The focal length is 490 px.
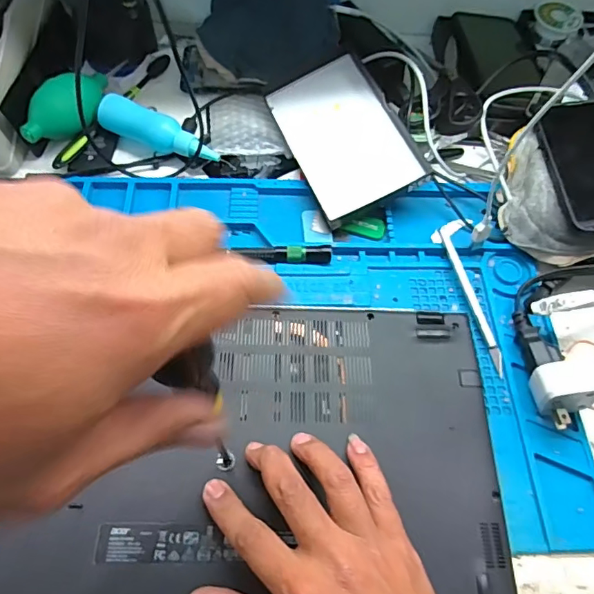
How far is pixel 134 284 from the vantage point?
12.9 centimetres

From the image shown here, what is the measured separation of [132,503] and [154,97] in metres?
0.402

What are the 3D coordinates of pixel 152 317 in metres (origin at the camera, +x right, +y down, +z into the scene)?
(-0.038, 0.005, 0.129)

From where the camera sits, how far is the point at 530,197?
434mm

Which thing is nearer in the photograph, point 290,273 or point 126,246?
point 126,246

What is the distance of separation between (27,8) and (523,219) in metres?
0.499

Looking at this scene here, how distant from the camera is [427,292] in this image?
1.404ft

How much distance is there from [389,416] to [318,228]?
0.184 metres

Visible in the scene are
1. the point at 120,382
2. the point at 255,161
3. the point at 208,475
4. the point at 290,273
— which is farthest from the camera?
the point at 255,161

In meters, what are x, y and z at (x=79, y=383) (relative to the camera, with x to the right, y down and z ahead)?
(-0.053, 0.021, 0.118)

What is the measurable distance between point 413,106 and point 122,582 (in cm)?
44.5

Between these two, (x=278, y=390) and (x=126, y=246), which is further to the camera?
(x=278, y=390)

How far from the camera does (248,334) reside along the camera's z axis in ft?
1.236

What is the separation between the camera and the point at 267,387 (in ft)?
1.177

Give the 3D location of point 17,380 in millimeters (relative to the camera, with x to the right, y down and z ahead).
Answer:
(-63, 19, 110)

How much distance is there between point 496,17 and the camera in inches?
23.02

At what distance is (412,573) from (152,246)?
9.16 inches

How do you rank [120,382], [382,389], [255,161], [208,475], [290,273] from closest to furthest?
[120,382] → [208,475] → [382,389] → [290,273] → [255,161]

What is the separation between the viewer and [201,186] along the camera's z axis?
1.528 ft

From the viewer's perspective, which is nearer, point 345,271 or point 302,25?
point 345,271

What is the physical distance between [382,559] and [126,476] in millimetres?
173

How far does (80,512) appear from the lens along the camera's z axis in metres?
0.312

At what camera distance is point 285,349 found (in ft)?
1.229
